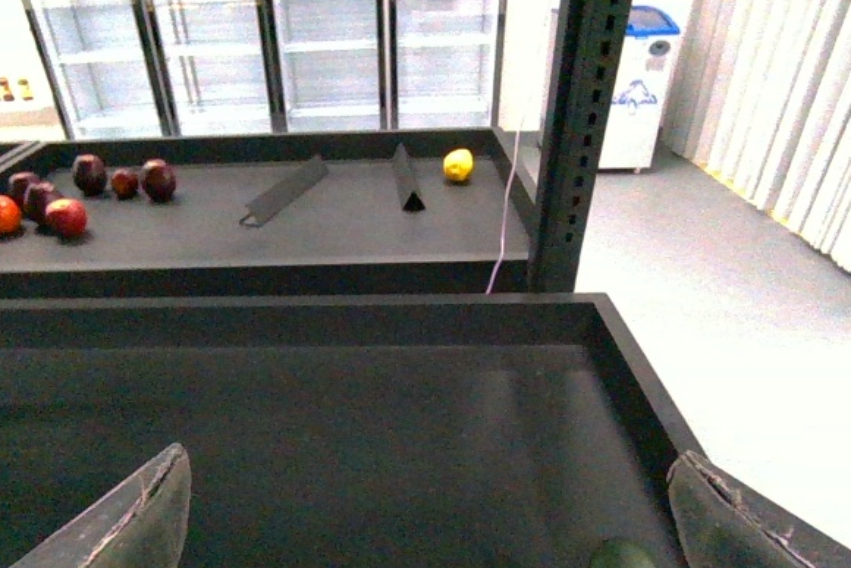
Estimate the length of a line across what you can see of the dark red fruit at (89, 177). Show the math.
Real size ≈ 9.4 cm
Opposite edges: (89, 154), (89, 195)
Size in pixels = 195 - 154 = 41 px
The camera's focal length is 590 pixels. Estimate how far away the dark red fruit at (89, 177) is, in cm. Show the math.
Depth = focal length · real size / size in pixels = 590 · 9.4 / 41 = 135.3 cm
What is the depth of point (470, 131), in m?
1.459
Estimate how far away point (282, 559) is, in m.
0.539
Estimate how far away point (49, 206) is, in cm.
118.3
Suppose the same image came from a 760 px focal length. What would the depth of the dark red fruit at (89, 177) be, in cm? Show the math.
Depth = focal length · real size / size in pixels = 760 · 9.4 / 41 = 174.2 cm
